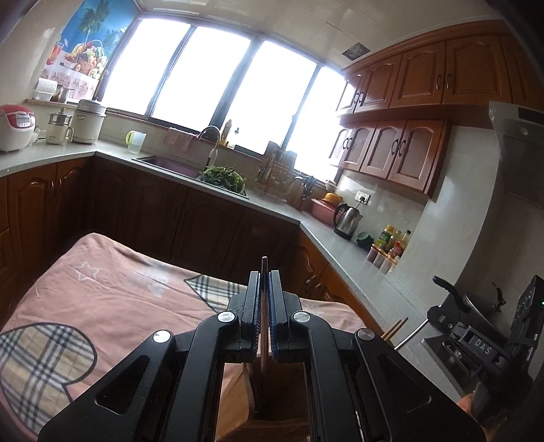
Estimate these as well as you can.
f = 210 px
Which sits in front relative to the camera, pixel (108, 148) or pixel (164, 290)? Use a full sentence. From the camera's viewpoint, the closer of pixel (108, 148) and pixel (164, 290) is pixel (164, 290).
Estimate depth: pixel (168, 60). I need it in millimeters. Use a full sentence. Pixel (168, 60) has a depth from the camera of 1401 mm.
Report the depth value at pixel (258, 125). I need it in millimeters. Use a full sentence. Pixel (258, 125) has a depth from the camera of 1785 mm.
